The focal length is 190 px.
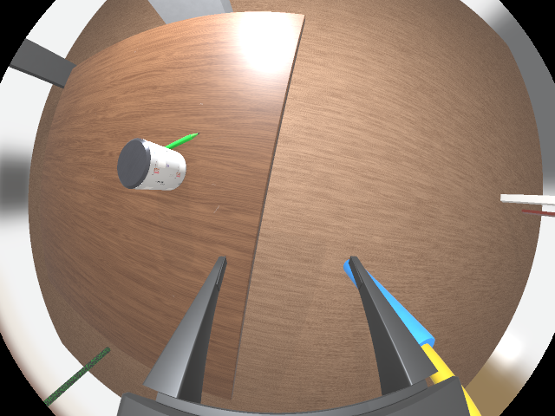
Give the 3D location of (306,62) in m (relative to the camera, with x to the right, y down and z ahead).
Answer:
(0.181, -0.906, 0.929)

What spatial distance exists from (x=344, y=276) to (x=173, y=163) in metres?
1.032

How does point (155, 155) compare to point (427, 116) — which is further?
point (427, 116)

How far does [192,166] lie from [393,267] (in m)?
1.181

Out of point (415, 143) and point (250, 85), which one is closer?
point (250, 85)

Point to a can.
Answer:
[150, 166]

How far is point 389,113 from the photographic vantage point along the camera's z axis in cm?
92.2

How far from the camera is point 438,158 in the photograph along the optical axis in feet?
3.009

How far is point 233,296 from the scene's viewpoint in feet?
1.058

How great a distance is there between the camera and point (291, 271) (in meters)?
1.011

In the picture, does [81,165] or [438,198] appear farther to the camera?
[438,198]

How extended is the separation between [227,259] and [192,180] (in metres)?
0.153

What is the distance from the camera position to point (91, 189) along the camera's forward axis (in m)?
0.331

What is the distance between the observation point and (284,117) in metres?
0.961

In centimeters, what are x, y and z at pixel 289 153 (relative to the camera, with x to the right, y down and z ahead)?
(6.2, -28.7, 97.3)

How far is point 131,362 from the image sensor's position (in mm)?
1191

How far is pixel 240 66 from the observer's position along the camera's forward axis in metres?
0.295

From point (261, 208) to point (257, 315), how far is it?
991 mm

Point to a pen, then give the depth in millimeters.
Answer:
(181, 140), 299 millimeters
